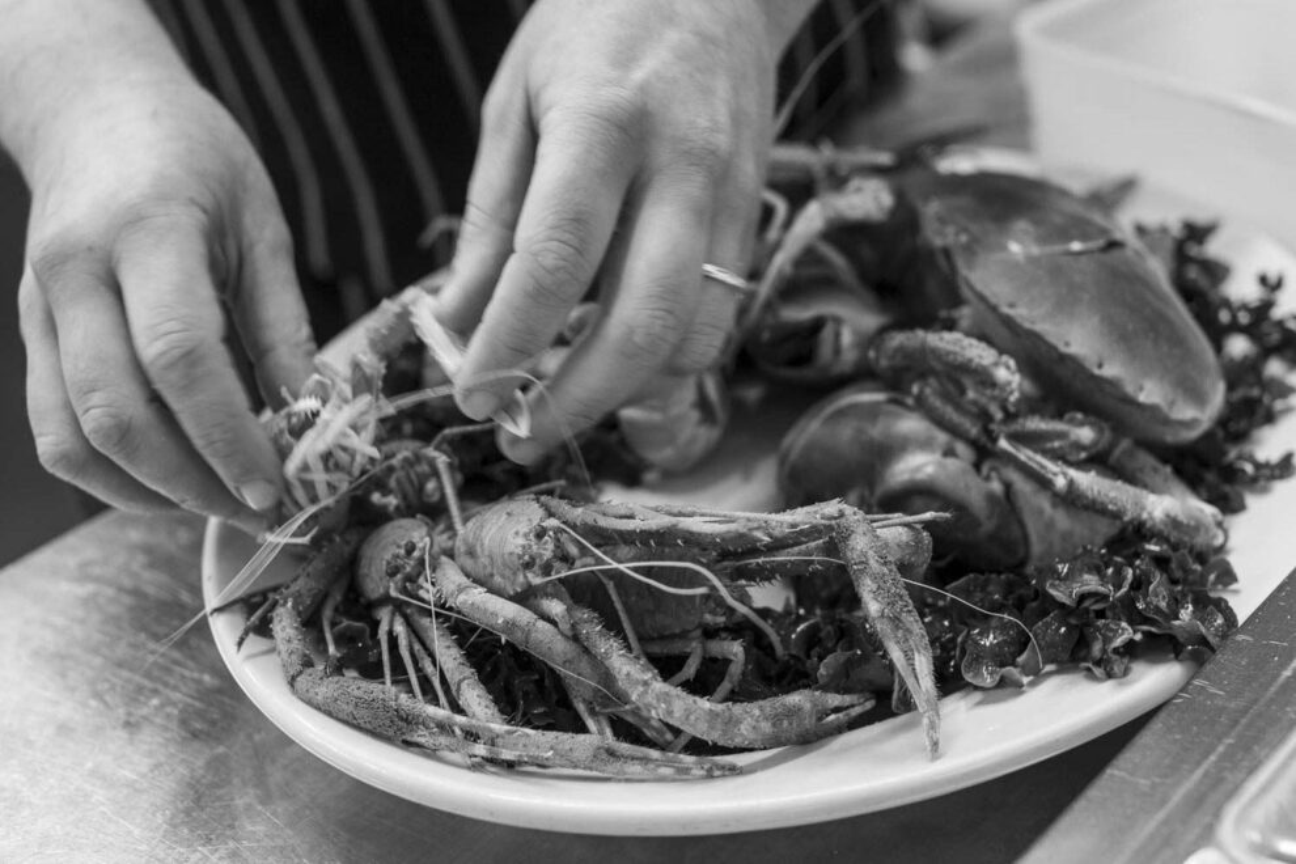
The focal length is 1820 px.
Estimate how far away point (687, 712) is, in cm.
49.4
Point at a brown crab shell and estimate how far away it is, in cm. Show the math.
Position in the image: (1074, 301)
Opposite edges: (927, 173), (1212, 422)
Span in the image = √((1212 - 927)² + (422 - 173)²) = 378 px
Real span ≈ 12.5 cm
Depth = focal length · real span / span in the image = 1820 · 12.5 / 378 = 60.2 cm
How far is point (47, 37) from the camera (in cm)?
61.2
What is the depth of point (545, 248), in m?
0.523
